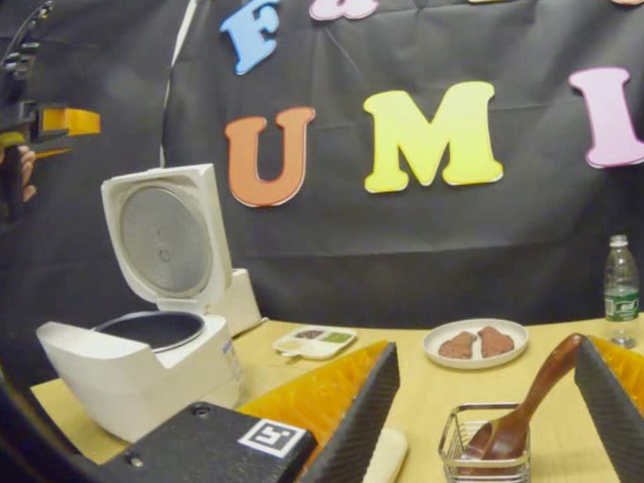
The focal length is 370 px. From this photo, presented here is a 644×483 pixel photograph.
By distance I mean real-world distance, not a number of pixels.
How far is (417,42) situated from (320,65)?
0.287 metres

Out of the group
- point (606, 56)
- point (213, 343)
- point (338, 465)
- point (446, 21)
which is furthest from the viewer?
point (446, 21)

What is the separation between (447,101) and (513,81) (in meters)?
0.181

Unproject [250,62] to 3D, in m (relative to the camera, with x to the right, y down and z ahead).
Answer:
(-0.295, -0.625, 1.052)

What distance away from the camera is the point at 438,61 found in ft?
2.606

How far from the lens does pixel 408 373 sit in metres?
0.576

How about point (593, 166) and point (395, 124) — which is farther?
point (395, 124)

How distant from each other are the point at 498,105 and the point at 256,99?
2.358ft

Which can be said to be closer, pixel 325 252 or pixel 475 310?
pixel 475 310

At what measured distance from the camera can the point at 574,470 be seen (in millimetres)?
235

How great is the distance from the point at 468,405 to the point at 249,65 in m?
1.176

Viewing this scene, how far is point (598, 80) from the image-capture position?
23.12 inches

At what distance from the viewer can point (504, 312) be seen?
0.787 meters

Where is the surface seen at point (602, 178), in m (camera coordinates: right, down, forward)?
(0.624, -0.158, 0.624)

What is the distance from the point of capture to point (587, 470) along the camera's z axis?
0.226 meters

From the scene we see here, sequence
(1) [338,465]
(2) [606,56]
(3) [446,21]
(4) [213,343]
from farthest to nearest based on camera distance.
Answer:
(3) [446,21]
(2) [606,56]
(4) [213,343]
(1) [338,465]

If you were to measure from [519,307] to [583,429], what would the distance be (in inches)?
20.54

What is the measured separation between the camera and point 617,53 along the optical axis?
546 millimetres

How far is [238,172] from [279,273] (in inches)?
13.87

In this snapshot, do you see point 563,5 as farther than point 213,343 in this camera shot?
Yes

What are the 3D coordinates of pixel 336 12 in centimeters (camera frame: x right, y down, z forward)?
(-3.6, -76.1, 90.6)

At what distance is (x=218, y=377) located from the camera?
46.7 cm

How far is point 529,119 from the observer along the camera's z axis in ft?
2.318
